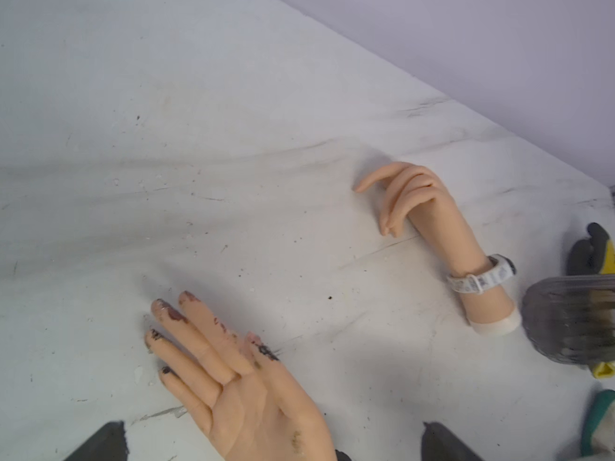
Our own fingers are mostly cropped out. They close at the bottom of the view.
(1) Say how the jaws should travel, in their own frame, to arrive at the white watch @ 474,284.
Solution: right: 7.8 inches, down: 2.9 inches, forward: 8.3 inches
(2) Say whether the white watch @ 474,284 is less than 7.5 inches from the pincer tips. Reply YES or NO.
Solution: NO
